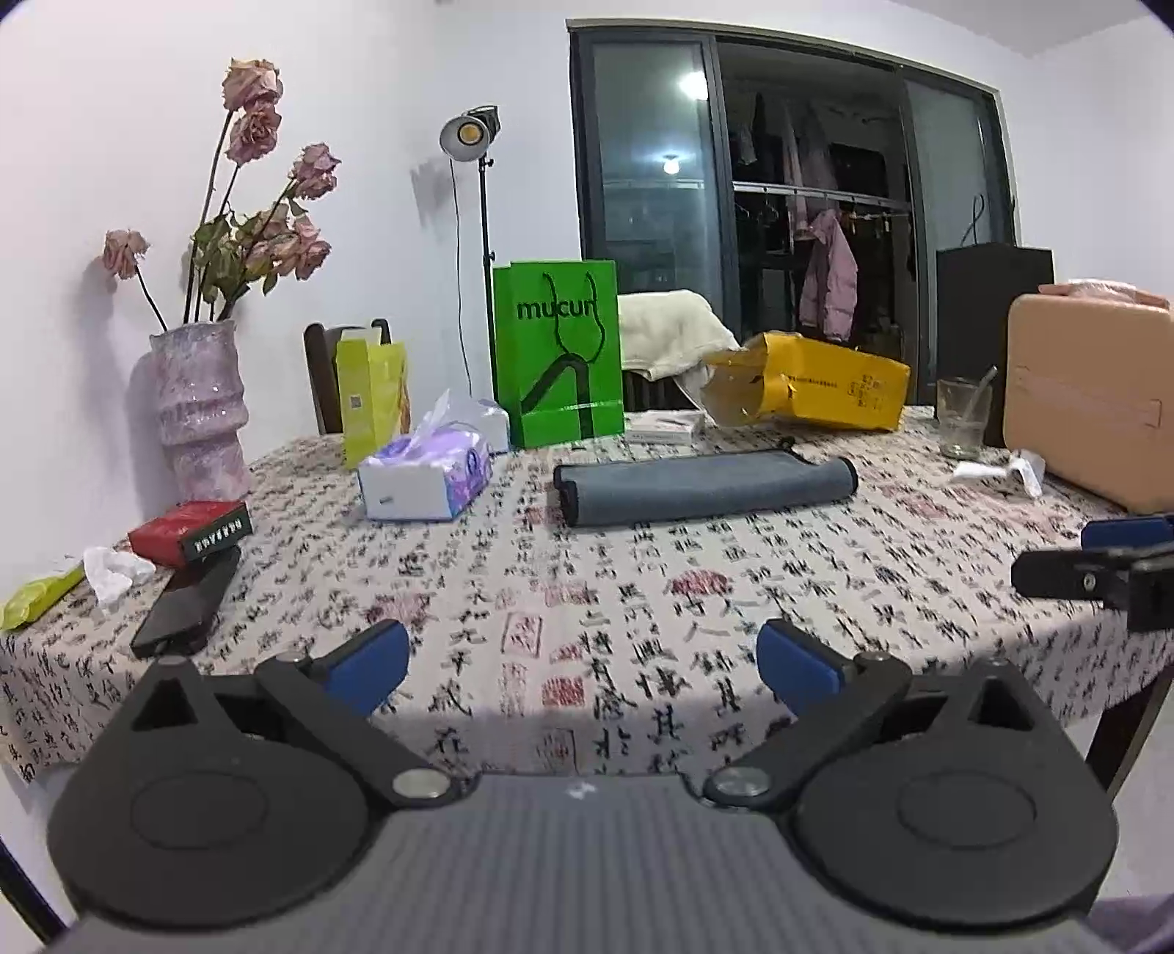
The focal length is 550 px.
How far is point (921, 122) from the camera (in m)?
1.904
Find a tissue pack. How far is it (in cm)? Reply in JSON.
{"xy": [430, 475], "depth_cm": 50.0}
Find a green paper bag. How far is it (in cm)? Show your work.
Pixel: (556, 312)
Opposite edges: (495, 356), (619, 349)
Size in the image = sqrt((619 - 495)^2 + (356 - 349)^2) = 124 px
Physical size ≈ 18.6 cm
Distance = focal length * physical size / size in the image = 550 * 18.6 / 124 = 82.5 cm
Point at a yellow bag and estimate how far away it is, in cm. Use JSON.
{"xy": [789, 376], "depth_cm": 68.3}
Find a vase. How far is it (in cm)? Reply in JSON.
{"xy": [202, 392], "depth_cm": 55.0}
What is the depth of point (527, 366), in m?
0.760
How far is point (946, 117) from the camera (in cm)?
187.9
